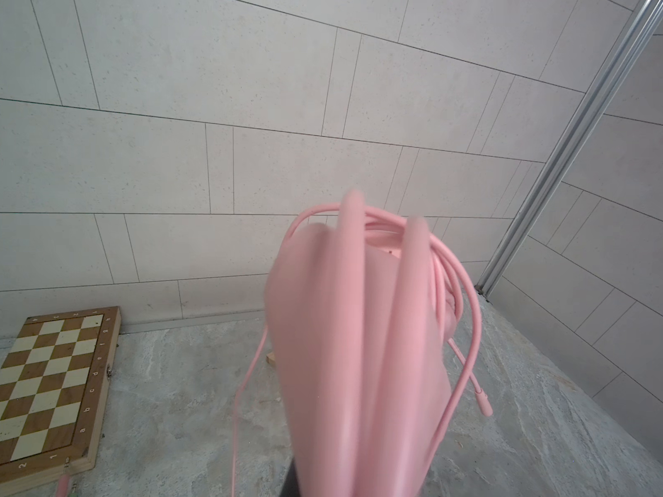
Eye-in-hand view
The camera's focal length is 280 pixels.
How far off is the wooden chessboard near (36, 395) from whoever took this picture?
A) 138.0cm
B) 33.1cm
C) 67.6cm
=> B
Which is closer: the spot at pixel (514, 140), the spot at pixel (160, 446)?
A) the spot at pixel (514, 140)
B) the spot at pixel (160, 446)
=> B
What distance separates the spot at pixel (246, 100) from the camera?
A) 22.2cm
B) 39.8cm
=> B
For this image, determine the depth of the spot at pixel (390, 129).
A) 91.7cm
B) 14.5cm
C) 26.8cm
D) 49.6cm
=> D
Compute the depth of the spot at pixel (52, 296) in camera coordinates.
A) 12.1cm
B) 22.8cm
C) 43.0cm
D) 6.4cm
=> C
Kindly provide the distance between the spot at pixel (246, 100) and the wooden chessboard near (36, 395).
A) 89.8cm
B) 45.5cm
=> B
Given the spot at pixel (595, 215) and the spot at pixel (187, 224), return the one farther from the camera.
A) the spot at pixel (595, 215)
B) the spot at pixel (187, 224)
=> A
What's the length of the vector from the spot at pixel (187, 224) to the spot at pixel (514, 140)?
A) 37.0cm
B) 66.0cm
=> B
